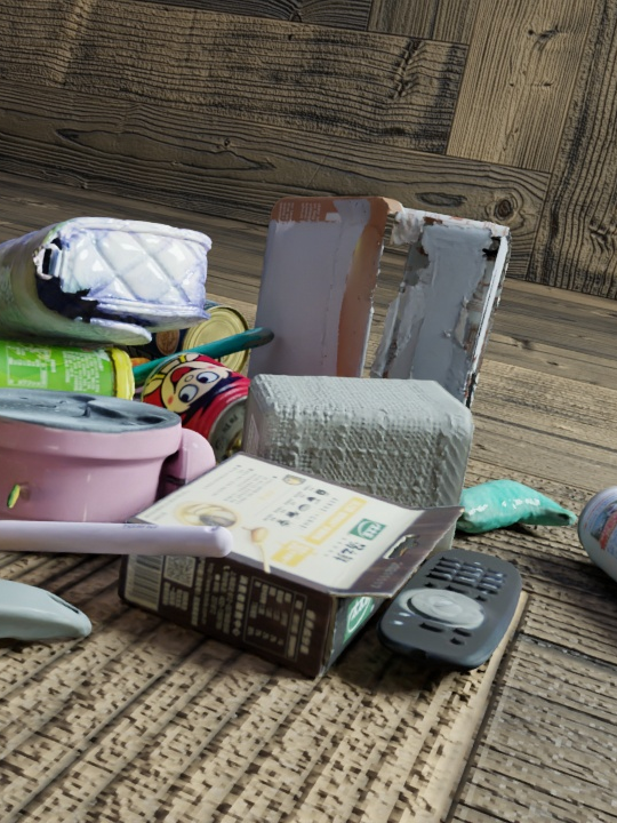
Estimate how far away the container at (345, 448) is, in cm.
60.8
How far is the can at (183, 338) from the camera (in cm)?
91.2
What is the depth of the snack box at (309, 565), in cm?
49.1
